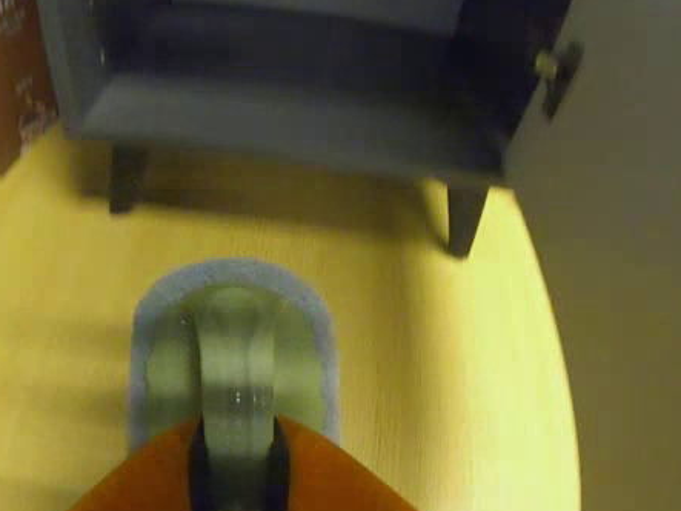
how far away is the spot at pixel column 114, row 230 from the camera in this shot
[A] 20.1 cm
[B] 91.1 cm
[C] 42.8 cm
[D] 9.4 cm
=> [C] 42.8 cm
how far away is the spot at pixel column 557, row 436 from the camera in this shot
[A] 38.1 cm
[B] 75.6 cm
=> [A] 38.1 cm
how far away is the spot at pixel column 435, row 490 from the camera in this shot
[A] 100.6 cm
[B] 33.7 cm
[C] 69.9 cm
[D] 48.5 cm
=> [B] 33.7 cm
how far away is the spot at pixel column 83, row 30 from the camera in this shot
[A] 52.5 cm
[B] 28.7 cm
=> [B] 28.7 cm
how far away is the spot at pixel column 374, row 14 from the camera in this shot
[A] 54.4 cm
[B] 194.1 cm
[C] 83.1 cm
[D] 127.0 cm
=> [A] 54.4 cm
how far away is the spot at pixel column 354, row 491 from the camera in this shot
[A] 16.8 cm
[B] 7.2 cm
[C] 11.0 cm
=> [C] 11.0 cm
